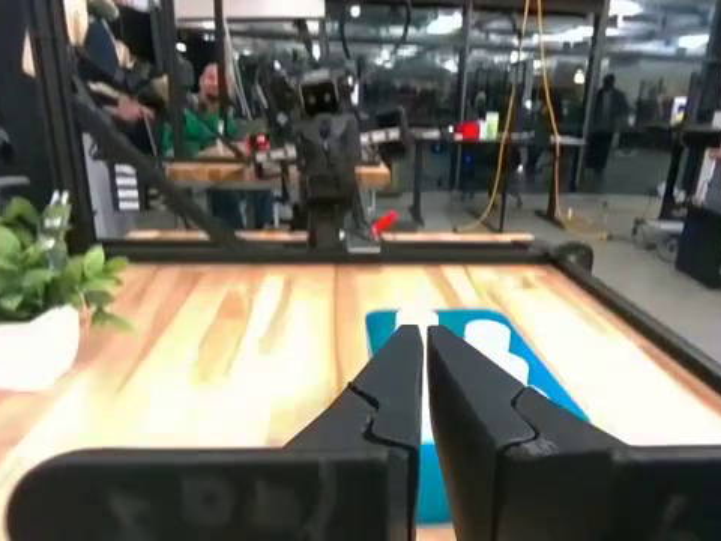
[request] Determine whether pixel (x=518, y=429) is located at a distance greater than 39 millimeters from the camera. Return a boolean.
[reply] true
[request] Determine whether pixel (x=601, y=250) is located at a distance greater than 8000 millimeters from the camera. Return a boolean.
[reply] false
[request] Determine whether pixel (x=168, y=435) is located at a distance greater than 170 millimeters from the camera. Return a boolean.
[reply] true
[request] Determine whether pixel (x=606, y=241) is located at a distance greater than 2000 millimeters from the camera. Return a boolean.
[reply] true
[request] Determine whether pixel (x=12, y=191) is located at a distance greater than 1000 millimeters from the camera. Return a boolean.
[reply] true
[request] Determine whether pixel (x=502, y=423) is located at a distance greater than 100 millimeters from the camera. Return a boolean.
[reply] false
